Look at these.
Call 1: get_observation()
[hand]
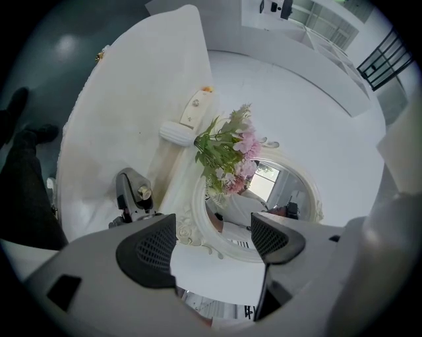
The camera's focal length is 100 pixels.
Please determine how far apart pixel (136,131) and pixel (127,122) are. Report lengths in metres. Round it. Approximately 0.04 m.
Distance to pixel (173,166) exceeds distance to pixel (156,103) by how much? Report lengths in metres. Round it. Approximately 0.21 m.
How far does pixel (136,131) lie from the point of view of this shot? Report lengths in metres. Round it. Approximately 0.21 m.
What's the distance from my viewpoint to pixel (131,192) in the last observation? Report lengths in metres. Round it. Approximately 0.17 m.
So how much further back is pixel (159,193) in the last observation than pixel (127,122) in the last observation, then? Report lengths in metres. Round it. Approximately 0.21 m.
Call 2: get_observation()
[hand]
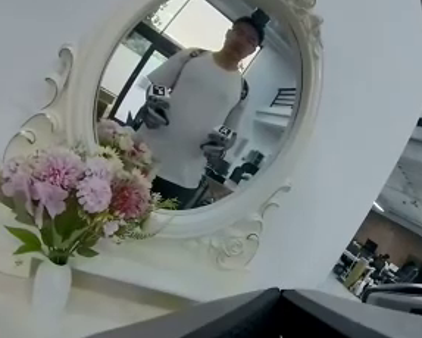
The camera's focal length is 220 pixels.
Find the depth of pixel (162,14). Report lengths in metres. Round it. Approximately 0.41 m.
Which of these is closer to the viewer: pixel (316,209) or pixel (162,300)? Pixel (162,300).
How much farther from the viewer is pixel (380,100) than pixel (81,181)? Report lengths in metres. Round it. Approximately 0.36 m.
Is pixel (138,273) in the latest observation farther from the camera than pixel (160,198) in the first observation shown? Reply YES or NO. YES.
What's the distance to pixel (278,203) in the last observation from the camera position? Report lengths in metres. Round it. Approximately 0.59 m.
